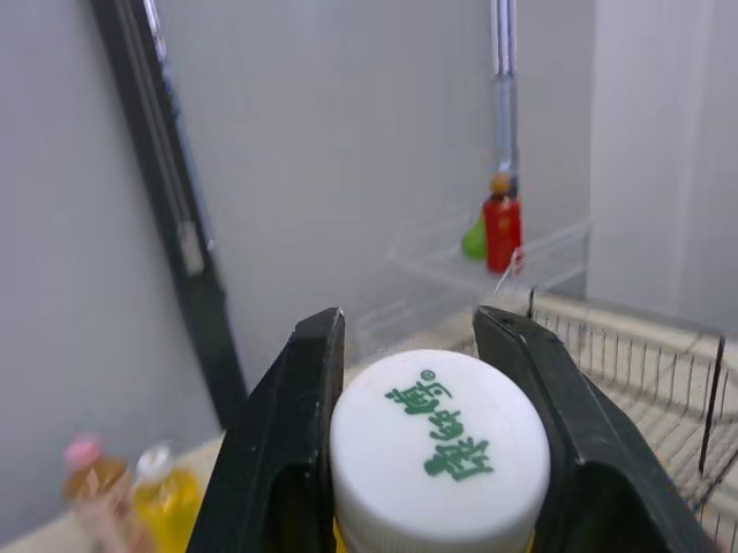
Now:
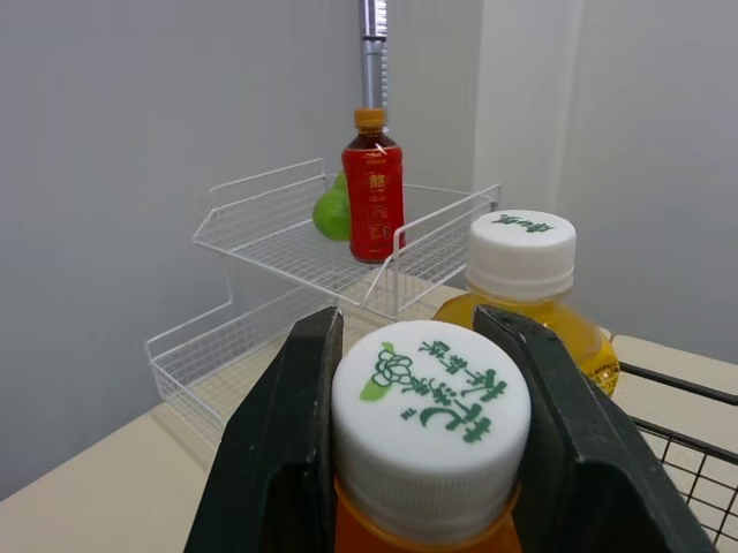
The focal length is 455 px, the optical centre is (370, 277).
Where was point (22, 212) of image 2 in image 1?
[288, 244]
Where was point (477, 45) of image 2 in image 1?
[584, 112]
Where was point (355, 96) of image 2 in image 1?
[488, 151]
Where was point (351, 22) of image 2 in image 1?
[485, 99]
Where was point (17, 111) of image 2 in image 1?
[291, 187]
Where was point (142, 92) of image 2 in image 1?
[351, 168]
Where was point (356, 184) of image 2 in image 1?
[490, 226]
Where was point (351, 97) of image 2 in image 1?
[485, 153]
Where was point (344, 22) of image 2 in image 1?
[480, 100]
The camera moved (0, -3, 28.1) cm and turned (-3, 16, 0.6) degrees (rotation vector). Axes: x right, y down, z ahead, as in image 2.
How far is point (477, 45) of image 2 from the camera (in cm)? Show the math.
Same point in image 1: (584, 112)
Lens distortion: small
Without the rotation = (584, 112) rotated by (3, -16, -0.6) degrees = (444, 98)
Parallax in y = 98 − 45 = 53 px
Pixels from centre = 98 − 277 = -179 px
Depth = (focal length × move down − pixels from centre × move ahead) / parallax = (455 × (-3) − (-179) × 28.1) / 53 = (-1365 − (-5029.9)) / 53 = 3664.9 / 53 = 69.1 cm
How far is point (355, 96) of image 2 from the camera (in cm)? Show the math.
Same point in image 1: (488, 151)
Lens distortion: small
Without the rotation = (488, 151) rotated by (3, -16, -0.6) degrees = (358, 129)
Parallax in y = 129 − 96 = 33 px
Pixels from centre = 129 − 277 = -148 px
Depth = (focal length × move down − pixels from centre × move ahead) / parallax = (455 × (-3) − (-148) × 28.1) / 33 = (-1365 − (-4158.8)) / 33 = 2793.8 / 33 = 84.7 cm
